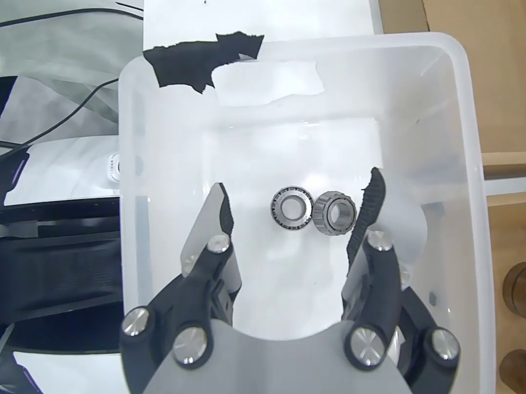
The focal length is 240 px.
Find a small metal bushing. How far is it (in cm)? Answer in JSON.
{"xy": [335, 209], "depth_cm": 20.0}
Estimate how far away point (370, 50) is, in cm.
13.4
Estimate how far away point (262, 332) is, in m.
0.208
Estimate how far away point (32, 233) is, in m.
0.549
